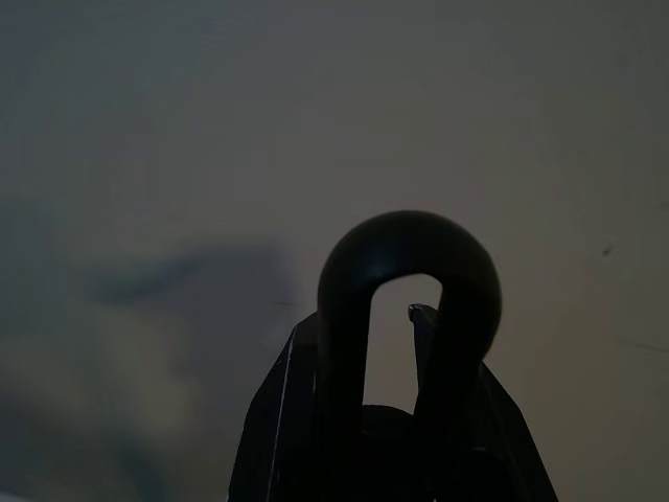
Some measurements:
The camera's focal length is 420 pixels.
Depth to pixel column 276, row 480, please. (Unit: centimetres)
6.3 cm

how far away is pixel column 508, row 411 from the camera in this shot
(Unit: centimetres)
7.2 cm

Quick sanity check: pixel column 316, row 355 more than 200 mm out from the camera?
nope

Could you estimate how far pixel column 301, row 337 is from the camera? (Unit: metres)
0.085 m

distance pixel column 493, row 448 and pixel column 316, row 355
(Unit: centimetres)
3.3 cm

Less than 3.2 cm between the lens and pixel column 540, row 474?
nope

